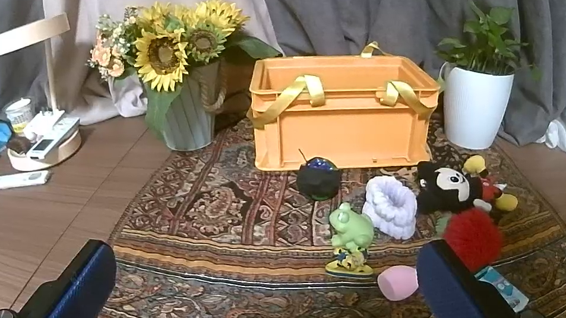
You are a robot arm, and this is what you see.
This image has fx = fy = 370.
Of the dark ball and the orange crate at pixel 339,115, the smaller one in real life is the dark ball.
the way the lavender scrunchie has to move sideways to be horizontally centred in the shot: left.
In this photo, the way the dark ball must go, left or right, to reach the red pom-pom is right.
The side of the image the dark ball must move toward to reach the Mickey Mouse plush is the right.
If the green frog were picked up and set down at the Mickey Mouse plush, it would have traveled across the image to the right.
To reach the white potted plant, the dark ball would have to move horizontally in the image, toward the right.
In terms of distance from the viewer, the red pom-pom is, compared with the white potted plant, closer.
